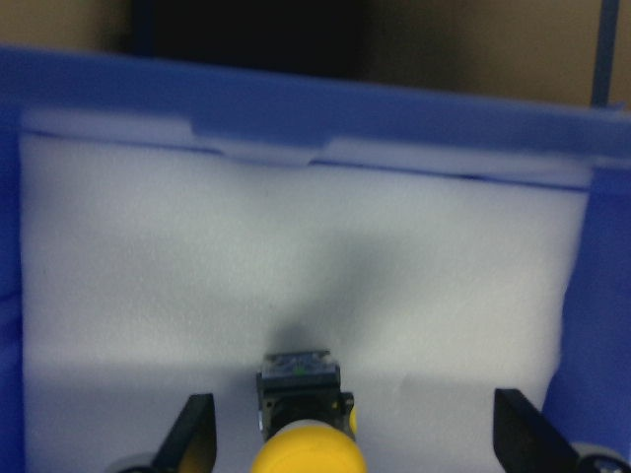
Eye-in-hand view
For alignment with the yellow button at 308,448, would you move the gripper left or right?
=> The lateral correction needed for the yellow button at 308,448 is to the left.
